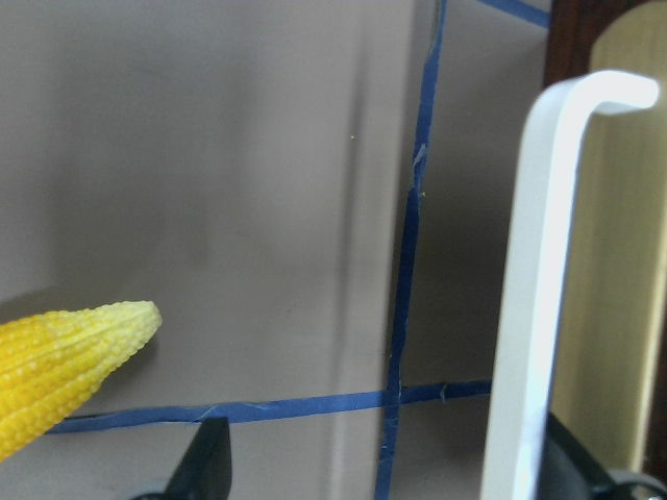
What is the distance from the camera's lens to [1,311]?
0.205 metres

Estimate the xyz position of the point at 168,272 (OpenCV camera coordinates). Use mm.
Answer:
(-82, 11, 233)

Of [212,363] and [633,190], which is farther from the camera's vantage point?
[212,363]

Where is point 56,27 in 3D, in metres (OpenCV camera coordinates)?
(-0.119, -0.094, 0.203)

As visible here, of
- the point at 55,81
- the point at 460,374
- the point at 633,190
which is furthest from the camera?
the point at 460,374

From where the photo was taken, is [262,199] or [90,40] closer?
[90,40]

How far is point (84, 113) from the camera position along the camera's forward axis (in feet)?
0.693

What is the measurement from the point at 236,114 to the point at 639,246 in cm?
18.2

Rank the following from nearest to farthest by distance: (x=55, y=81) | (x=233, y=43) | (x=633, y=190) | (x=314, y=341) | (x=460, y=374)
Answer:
(x=633, y=190) → (x=55, y=81) → (x=233, y=43) → (x=314, y=341) → (x=460, y=374)

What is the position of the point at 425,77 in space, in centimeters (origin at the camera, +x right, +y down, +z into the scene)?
(5.2, -10.2, 28.5)

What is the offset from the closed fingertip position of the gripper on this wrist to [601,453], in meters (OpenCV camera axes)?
(0.069, 0.004, -0.013)

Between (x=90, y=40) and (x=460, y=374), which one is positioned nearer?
(x=90, y=40)

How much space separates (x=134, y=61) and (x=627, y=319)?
0.220 meters

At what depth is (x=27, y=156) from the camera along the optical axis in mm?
204

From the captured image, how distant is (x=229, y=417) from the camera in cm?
25.3

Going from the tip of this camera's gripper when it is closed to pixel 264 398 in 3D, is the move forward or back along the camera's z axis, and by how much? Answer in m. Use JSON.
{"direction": "forward", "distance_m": 0.100}

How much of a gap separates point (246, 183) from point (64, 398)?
0.407ft

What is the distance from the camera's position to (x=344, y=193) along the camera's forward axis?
27.0cm

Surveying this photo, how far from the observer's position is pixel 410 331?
298mm

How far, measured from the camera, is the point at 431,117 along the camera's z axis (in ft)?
0.950

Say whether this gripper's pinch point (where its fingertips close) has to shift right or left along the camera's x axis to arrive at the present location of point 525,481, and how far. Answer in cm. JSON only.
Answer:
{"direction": "right", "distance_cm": 4.0}

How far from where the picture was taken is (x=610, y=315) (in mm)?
149

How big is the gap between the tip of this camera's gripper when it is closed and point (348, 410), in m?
0.129

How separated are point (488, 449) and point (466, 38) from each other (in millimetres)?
245

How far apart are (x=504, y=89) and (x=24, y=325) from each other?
0.965 ft

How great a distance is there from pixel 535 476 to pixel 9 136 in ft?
0.759

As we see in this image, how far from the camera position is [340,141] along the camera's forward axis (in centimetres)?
26.5
